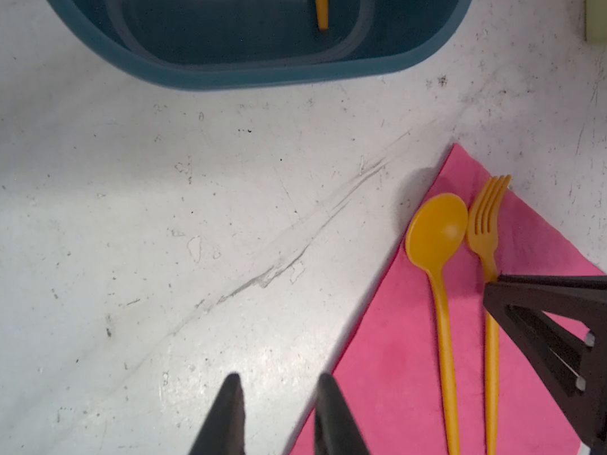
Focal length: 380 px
### Would you be wrong to say the orange spoon at pixel (438, 234) is in neither the centre nor the right of the picture?
yes

### If this photo were placed immediately to the right of another photo, would the orange fork at pixel (486, 228) be closer to the join than to this photo's outer edge?
no

